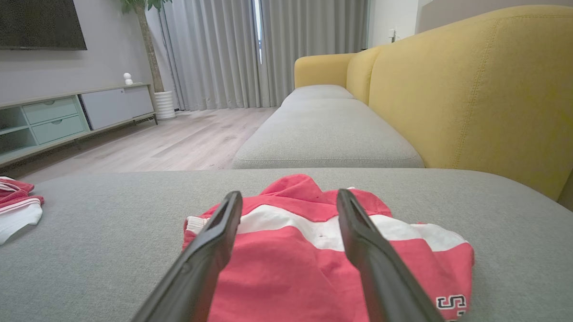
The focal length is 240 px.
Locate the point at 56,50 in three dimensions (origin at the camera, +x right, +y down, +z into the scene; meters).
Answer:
(-2.095, -1.010, 2.117)

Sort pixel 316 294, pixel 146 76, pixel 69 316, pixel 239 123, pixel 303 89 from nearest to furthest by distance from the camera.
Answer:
pixel 316 294 < pixel 69 316 < pixel 303 89 < pixel 239 123 < pixel 146 76

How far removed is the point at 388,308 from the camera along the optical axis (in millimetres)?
58

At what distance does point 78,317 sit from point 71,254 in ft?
0.34

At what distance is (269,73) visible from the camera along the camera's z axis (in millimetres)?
3645

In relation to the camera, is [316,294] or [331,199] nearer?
[316,294]

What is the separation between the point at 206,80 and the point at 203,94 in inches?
8.58

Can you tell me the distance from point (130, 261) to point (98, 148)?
2.42 m

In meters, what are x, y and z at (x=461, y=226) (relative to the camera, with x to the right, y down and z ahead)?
(0.216, 0.080, 0.282)

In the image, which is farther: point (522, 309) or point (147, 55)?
point (147, 55)

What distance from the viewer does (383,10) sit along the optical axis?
95.16 inches

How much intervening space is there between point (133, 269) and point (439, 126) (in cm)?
71.2

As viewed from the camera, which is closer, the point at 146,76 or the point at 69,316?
the point at 69,316

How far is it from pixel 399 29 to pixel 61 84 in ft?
9.88

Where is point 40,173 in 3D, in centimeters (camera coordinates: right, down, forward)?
(-177.4, 8.9, 161.9)

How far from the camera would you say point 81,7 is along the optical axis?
235.9 centimetres

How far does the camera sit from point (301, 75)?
9.236ft

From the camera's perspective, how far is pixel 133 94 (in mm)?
2595

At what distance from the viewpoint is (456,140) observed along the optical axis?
22.47 inches

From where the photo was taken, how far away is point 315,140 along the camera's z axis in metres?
0.72

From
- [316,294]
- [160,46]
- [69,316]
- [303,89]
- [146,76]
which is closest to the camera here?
[316,294]

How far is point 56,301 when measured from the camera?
8.30 inches

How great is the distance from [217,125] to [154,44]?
1808 mm
